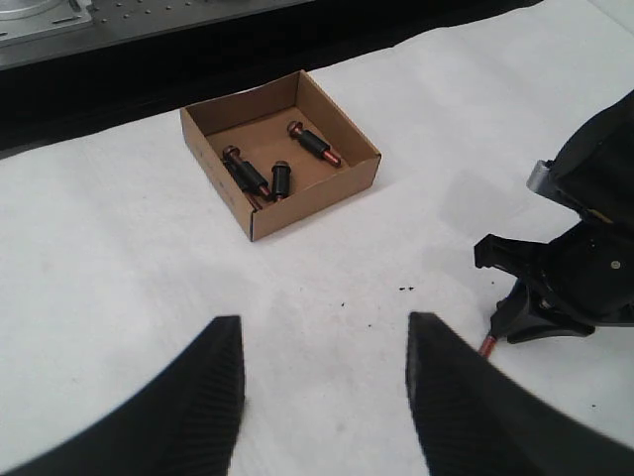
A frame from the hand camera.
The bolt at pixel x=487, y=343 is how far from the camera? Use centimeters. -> 43.1 cm
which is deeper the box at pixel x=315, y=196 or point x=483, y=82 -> point x=483, y=82
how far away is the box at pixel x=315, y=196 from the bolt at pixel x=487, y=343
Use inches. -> 8.0 in
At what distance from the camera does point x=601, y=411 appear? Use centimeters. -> 40.9 cm
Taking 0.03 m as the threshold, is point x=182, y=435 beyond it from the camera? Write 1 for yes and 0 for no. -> 1
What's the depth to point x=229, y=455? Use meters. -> 0.105 m
